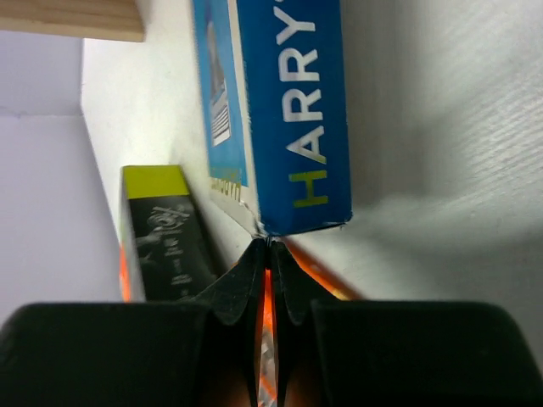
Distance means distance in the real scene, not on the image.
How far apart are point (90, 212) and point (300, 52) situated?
743mm

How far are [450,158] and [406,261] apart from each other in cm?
4.7

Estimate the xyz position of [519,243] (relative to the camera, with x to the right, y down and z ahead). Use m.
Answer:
(0.080, 0.013, 0.106)

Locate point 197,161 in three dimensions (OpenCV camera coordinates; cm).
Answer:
(-6.5, -3.7, 30.0)

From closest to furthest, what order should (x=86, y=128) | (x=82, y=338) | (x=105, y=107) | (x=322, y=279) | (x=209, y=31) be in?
(x=82, y=338) < (x=209, y=31) < (x=322, y=279) < (x=105, y=107) < (x=86, y=128)

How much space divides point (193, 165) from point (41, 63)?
21.77 inches

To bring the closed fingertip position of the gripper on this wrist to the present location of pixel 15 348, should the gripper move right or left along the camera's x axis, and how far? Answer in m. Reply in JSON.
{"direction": "left", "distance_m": 0.021}

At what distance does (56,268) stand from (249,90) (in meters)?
0.71

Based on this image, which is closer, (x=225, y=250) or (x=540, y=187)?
(x=540, y=187)

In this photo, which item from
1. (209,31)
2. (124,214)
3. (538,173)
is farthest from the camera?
(124,214)

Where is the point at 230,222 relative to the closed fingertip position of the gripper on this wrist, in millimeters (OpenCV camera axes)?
(-28, -3, 116)

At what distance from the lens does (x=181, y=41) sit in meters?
0.28

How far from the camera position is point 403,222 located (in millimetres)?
139

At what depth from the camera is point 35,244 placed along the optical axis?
2.149 ft

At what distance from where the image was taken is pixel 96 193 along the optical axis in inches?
29.51

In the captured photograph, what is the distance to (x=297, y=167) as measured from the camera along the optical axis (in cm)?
11.1

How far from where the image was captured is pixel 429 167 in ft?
0.41

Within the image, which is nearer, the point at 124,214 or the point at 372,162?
the point at 372,162

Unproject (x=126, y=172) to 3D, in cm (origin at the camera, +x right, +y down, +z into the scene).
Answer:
(-13.1, -2.7, 30.6)

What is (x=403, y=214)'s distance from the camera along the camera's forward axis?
0.455 feet

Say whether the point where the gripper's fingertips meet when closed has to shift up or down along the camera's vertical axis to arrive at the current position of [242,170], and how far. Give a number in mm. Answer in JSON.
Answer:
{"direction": "up", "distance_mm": 31}

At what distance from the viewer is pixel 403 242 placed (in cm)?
14.1

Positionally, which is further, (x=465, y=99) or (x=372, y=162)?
(x=372, y=162)

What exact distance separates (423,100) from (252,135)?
6.7 cm

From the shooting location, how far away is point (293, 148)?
0.11 metres

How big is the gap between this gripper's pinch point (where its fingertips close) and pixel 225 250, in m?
0.14

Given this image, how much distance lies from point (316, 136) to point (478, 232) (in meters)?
0.07
